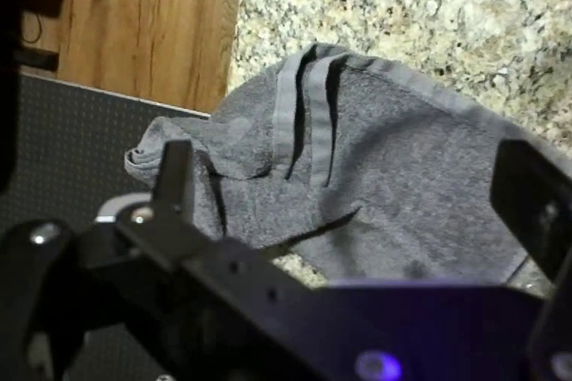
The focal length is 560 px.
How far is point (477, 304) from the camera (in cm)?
9.2
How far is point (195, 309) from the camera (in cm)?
9.2
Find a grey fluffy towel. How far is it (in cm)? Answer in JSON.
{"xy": [339, 139], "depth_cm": 52.2}
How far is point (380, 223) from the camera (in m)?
0.487
